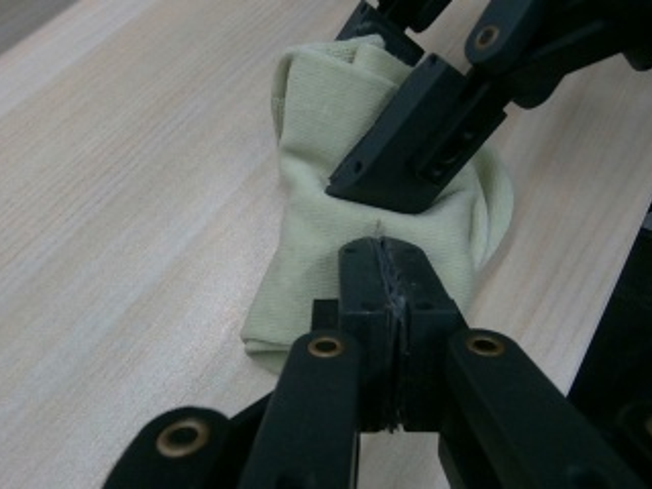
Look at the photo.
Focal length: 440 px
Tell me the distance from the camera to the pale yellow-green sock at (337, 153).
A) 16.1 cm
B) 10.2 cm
B
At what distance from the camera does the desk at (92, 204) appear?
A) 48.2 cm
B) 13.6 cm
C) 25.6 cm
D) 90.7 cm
B
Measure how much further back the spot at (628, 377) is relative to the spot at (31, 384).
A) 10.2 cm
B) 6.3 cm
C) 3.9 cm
A
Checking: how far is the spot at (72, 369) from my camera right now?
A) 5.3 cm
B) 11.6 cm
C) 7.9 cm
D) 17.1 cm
B
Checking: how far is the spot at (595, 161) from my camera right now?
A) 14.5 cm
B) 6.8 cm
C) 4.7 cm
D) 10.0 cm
A
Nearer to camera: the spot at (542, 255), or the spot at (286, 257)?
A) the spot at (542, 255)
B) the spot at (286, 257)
B
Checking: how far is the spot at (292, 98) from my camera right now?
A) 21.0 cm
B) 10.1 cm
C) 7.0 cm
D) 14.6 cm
B
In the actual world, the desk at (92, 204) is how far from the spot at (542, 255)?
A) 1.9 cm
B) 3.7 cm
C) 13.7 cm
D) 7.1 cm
C
